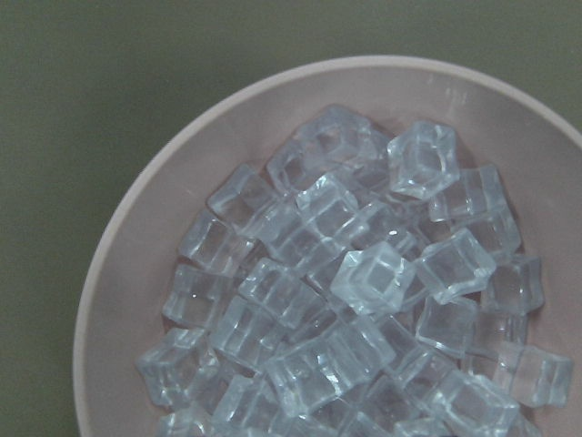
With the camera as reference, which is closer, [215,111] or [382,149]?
[215,111]

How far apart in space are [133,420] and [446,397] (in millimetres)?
135

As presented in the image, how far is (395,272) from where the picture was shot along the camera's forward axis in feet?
0.614

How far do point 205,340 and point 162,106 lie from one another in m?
0.126

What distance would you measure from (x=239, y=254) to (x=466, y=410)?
122 mm

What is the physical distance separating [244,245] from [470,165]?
109 mm

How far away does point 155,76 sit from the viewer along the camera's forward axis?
22.9cm

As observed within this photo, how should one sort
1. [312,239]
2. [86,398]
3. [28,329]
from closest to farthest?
1. [86,398]
2. [312,239]
3. [28,329]

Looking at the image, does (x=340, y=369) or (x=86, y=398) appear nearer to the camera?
(x=86, y=398)

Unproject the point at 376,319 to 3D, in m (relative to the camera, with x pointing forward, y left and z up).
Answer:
(0.197, -0.039, -0.046)

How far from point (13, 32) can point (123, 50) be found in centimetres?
5.8

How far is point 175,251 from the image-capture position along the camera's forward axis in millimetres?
194

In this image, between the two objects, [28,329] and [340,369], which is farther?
[28,329]

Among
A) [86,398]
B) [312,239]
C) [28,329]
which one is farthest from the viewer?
[28,329]

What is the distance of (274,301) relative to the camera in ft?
0.645

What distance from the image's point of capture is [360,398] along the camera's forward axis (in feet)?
0.647

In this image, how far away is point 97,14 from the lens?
22.6 centimetres

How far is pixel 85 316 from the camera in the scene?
5.46 inches

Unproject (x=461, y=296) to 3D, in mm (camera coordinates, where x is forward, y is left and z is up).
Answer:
(201, -81, -36)

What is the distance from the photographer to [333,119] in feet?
0.593

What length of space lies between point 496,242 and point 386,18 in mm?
136

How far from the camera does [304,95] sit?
0.538 ft

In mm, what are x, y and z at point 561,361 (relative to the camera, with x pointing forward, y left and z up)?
(186, -120, -62)
